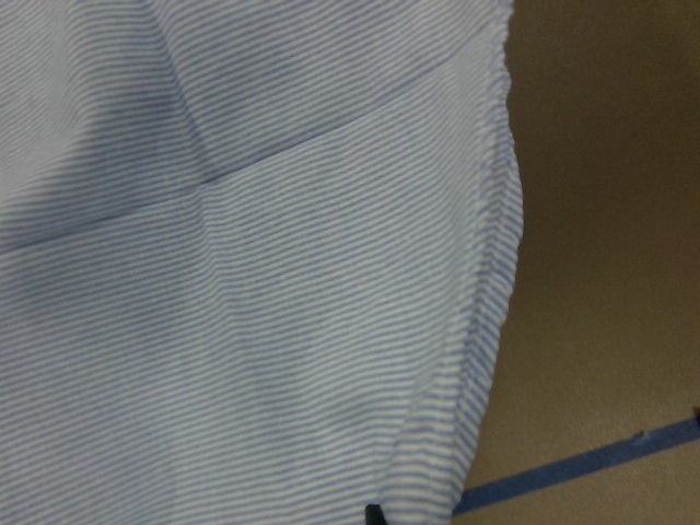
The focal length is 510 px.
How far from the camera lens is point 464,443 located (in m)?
0.170

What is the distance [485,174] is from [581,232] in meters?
0.054

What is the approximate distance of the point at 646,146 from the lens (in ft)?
0.718

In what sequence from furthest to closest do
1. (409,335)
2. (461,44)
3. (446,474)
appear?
(461,44) → (409,335) → (446,474)

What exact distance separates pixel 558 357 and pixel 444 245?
76mm

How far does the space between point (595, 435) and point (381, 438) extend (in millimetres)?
100

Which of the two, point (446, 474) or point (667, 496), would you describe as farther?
point (667, 496)

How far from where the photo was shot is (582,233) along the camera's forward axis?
0.730 ft

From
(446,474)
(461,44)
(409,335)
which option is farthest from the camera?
(461,44)

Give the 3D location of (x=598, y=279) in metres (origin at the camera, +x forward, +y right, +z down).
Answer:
(0.223, 0.109, 0.008)

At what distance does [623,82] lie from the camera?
0.218 m

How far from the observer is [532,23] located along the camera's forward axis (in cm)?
21.6

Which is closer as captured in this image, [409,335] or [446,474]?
[446,474]

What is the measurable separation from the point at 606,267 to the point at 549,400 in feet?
0.212

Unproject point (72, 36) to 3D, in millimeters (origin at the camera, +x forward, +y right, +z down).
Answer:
(230, -127, -102)

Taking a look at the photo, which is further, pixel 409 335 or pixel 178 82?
pixel 178 82

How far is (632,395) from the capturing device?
0.735ft

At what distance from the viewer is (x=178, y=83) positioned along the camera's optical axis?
23.1 cm

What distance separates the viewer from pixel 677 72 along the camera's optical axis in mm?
216

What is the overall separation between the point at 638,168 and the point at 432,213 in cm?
9.1

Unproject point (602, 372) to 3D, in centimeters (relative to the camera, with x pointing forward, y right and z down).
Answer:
(22.5, 11.2, 5.0)

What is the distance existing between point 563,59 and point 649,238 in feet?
0.283

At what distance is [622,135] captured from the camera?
219 mm
